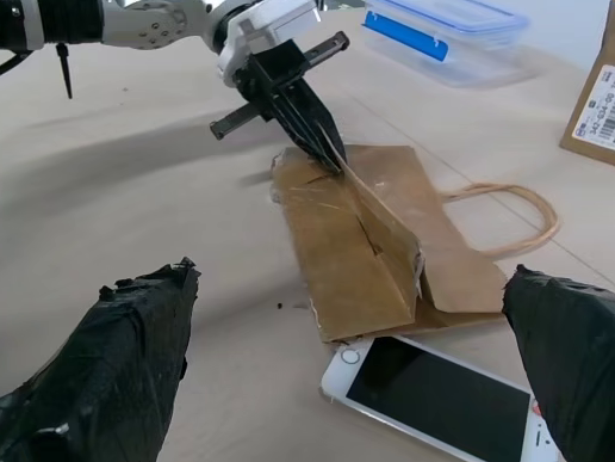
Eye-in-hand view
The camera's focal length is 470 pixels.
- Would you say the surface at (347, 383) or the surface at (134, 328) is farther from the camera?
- The surface at (347, 383) lies farther out.
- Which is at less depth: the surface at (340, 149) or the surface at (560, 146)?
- The surface at (340, 149) is nearer the lens.
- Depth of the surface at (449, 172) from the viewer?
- Its depth is about 397 mm.
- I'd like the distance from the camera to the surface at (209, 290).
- Approximately 281 mm.
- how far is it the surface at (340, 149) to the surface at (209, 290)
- roughly 151 mm
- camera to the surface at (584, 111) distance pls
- 424 mm, roughly.
